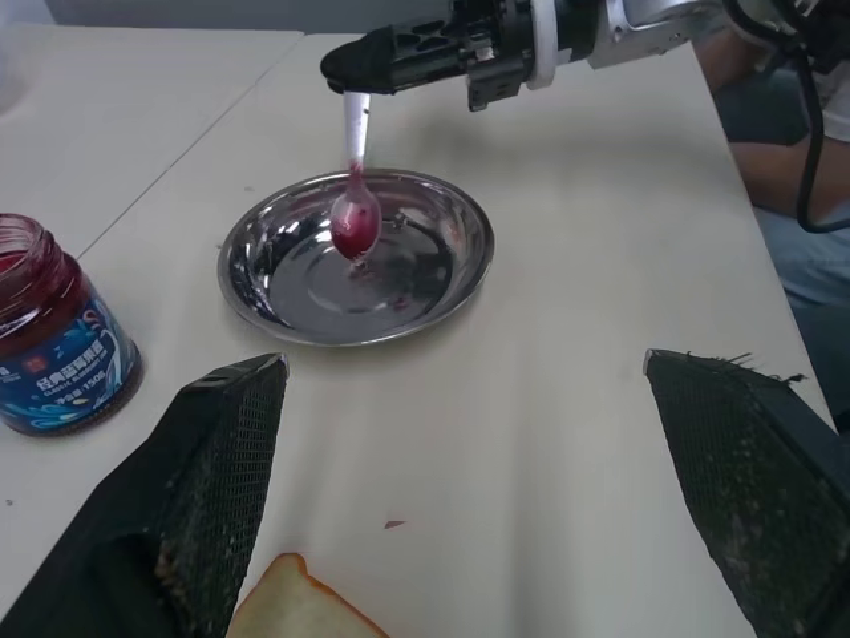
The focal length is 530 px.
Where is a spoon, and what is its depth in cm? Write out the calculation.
Pixel: (355, 212)
Endpoints: (355, 93), (355, 263)
Apparent size = 263 − 93 = 170 px
True size ≈ 9.3 cm
Depth = focal length × true size ÷ apparent size = 530 × 9.3 ÷ 170 = 29.0 cm
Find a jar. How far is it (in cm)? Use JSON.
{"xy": [69, 362], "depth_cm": 19.9}
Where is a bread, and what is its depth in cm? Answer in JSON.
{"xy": [290, 605], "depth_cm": 16.0}
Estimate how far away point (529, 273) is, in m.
0.279
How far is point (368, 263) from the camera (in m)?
0.286
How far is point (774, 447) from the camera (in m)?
0.066
